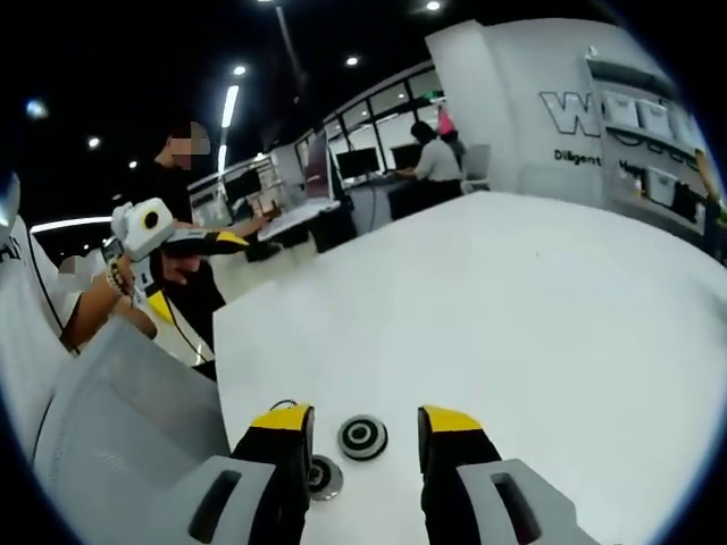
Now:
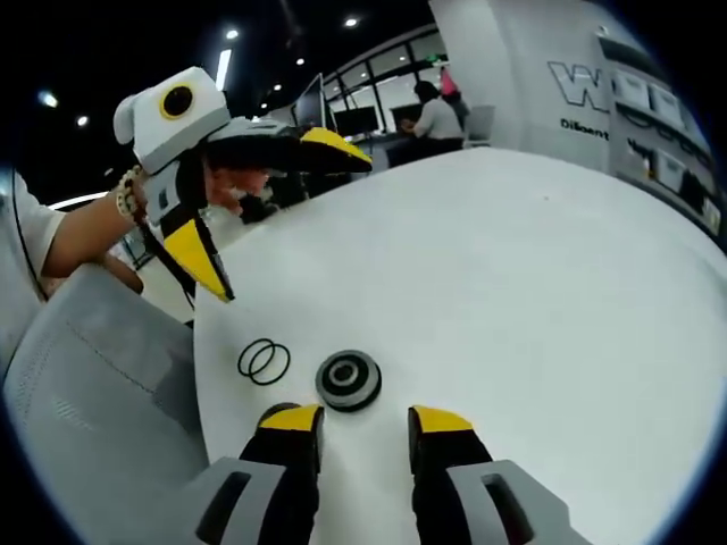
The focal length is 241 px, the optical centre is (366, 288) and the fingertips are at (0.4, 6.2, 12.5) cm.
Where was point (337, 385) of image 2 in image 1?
[355, 442]
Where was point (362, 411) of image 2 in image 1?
[375, 459]
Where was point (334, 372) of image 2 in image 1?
[352, 433]
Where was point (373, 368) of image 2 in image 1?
[381, 428]
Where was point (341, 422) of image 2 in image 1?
[357, 469]
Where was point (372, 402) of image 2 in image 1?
[381, 453]
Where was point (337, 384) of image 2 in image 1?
[355, 441]
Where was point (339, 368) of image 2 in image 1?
[355, 429]
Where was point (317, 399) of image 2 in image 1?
[338, 450]
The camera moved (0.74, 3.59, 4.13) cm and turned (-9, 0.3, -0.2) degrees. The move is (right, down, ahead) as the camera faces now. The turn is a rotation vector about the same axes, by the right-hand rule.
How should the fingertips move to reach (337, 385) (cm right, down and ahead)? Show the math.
Match in image 1: (355, 442)
Lens distortion: large, but it has little effect on this depth
Without the rotation = (355, 442) rotated by (9, -0.3, 0.2) degrees = (354, 393)
Shift in x = 354 − 337 = 17 px
Pixels from centre = 354 − 366 = -12 px
Depth = (focal length × move right − pixels from centre × move ahead) / shift = (241 × 0.74 − (-12) × 4.13) / 17 = (178.34 − (-49.56)) / 17 = 227.9 / 17 = 13.4 cm
Right of the camera ≈ -1.7 cm
Down from the camera ≈ 5.8 cm
Offset = (right, down, depth) − fingertips = (-1.7, 5.8, 13.4) − (0.4, 6.2, 12.5) = (-2.1, -0.4, 0.9) cm
Between the fingers? maybe
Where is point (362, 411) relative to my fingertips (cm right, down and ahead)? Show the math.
Match in image 1: (375, 459)
Lens distortion: large, but it has little effect on this depth
Without the rotation = (375, 459) rotated by (9, -0.3, 0.2) degrees = (373, 407)
Shift in x = 373 − 362 = 11 px
Pixels from centre = 373 − 366 = 7 px
Depth = (focal length × move right − pixels from centre × move ahead) / shift = (241 × 0.74 − 7 × 4.13) / 11 = (178.34 − 28.91) / 11 = 149.43 / 11 = 13.6 cm
Right of the camera ≈ -0.2 cm
Down from the camera ≈ 7.7 cm
Offset = (right, down, depth) − fingertips = (-0.2, 7.7, 13.6) − (0.4, 6.2, 12.5) = (-0.6, 1.5, 1.1) cm
Between the fingers? maybe
